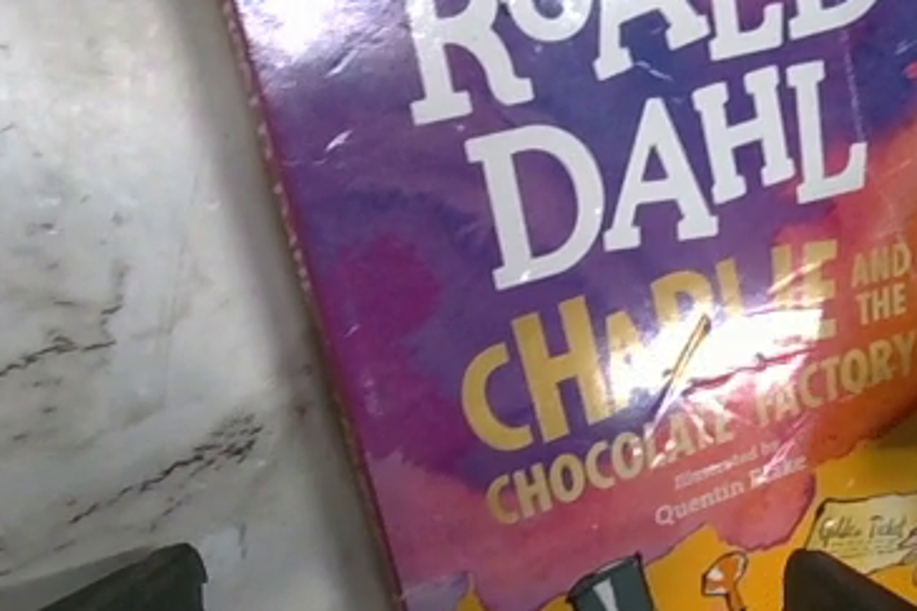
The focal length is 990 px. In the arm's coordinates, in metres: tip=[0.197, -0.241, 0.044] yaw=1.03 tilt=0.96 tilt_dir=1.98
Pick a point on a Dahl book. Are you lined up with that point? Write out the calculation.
Dahl book: at (629, 147)
Where the gripper would land if it went straight down: (421, 549)
Gap right in the image ≈ 0.029 m
Gap up in the image ≈ 0.066 m
Image right, in the arm's axes = (cos(yaw), sin(yaw)) = (cos(1.03), sin(1.03)) = (0.515, 0.857)
Image up, in the arm's axes = (-sin(yaw), cos(yaw)) = (-0.857, 0.515)
Move = gap right × image right + gap up × image up = 0.029 × (0.515, 0.857) + 0.066 × (-0.857, 0.515) = (-0.042, 0.059) m
Goal = tip + move = (0.197, -0.241) + (-0.042, 0.059) = (0.155, -0.182) m
Length of the move = √((-0.042)² + 0.059²) = 0.072 m
Lined up (within 0.02 m)? 0.072 ≥ 0.02, so no
